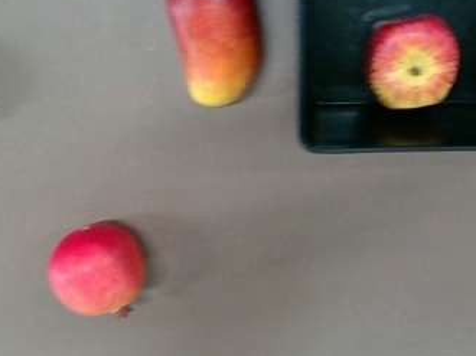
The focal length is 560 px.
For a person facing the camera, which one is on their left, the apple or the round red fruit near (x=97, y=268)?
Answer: the apple
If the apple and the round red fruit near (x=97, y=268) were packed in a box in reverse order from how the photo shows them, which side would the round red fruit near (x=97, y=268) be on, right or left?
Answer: right
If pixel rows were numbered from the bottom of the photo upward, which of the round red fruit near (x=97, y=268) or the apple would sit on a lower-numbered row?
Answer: the round red fruit
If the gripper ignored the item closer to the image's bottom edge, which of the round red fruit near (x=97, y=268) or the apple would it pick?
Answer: the apple
